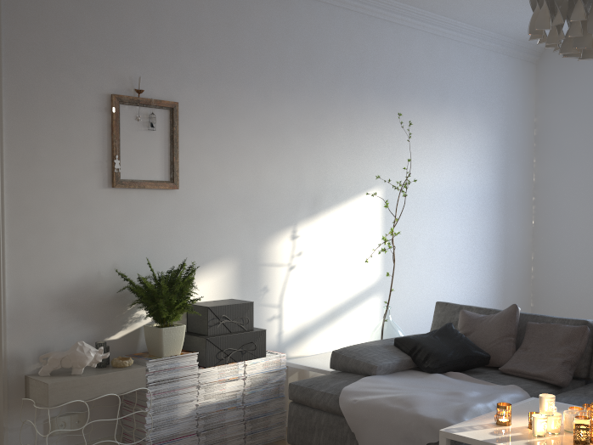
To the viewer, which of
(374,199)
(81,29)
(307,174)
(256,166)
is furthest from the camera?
(374,199)

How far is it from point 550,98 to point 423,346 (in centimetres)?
346

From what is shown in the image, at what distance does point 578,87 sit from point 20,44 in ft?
15.6

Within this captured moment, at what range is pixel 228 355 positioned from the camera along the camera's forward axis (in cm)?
408

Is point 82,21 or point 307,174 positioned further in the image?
point 307,174

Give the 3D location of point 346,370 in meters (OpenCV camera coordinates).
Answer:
(0.27, 0.82, 4.12)

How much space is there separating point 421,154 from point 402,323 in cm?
127

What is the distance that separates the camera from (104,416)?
3.86 m

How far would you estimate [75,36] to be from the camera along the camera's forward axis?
147 inches

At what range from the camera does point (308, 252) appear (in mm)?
4839

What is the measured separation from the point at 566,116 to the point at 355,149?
8.16 ft

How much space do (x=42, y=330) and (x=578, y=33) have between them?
9.27ft

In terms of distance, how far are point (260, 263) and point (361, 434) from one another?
136 centimetres

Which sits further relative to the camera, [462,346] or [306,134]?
[306,134]

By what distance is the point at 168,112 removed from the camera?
4.10m

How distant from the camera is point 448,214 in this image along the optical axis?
589 centimetres

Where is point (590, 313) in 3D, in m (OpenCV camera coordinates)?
(2.56, 0.79, 6.40)

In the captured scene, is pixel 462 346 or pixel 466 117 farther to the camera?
pixel 466 117

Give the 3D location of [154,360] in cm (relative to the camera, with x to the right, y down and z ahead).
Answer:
(-70, 68, 374)

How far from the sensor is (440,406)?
3450mm

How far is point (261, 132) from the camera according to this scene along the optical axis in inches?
179

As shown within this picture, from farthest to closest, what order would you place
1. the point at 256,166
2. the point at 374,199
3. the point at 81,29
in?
the point at 374,199
the point at 256,166
the point at 81,29

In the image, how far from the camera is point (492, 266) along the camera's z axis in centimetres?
635
